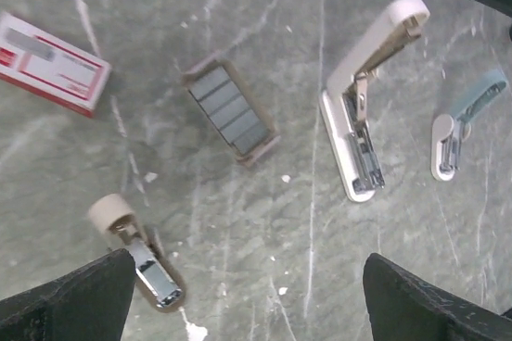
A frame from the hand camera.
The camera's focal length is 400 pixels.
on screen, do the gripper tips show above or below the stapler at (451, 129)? Below.
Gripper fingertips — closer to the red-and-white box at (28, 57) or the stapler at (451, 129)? The red-and-white box.
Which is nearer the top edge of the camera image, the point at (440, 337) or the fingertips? The fingertips.
